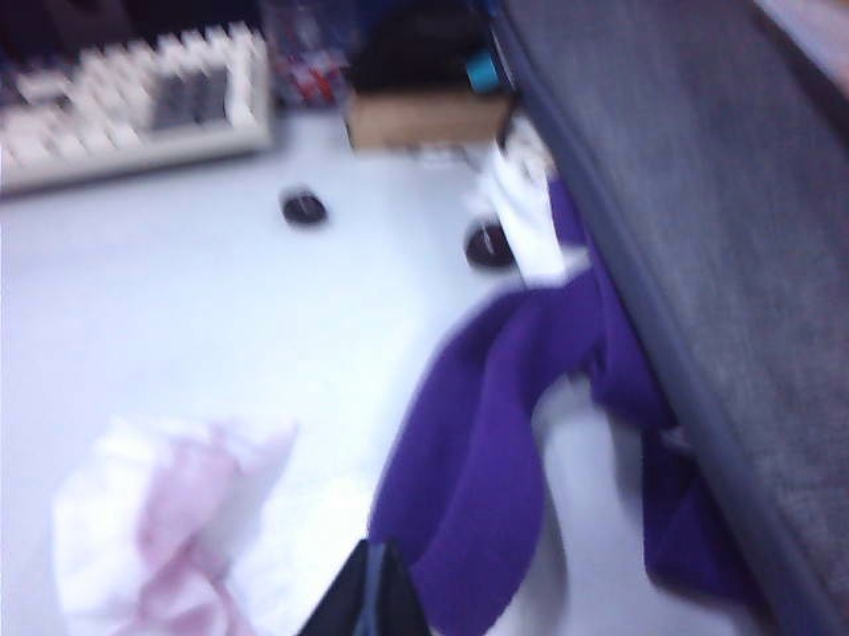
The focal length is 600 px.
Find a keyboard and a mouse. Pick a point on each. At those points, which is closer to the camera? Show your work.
Keyboard: pixel (113, 109), depth ≈ 45.4 cm
Mouse: pixel (305, 208), depth ≈ 38.0 cm
Compare the depths: 38.0 < 45.4
Closer: mouse
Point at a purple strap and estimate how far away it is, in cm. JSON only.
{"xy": [460, 493], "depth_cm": 18.8}
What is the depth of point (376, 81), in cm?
46.1
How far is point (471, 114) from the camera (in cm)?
44.1
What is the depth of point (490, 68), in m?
0.438
